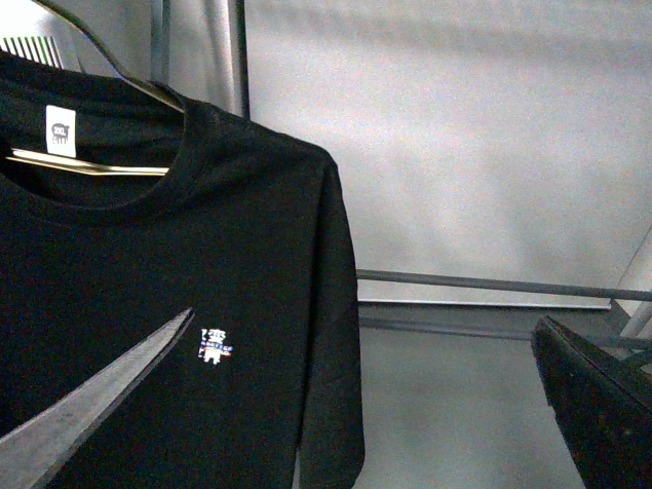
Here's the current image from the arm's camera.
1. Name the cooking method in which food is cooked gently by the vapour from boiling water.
steaming
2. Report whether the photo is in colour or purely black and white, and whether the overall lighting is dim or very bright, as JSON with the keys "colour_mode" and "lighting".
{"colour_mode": "colour", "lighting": "dim"}
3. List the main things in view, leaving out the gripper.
black shirt, hanger, metal bars, pale panel
4. What's the camera depth reading for the T-shirt located at 235,256, in inches?
12.8
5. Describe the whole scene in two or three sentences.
A dark garment hangs on a gold-coloured hanger at the left, with a pale label at its neck and a small white design on its front. Behind it are grey metal bars and a smooth pale panel. Two gripper fingers reach in from the lower left and lower right.
6. How far away from the viewer does the point at 275,221 sit, in inches?
12.7
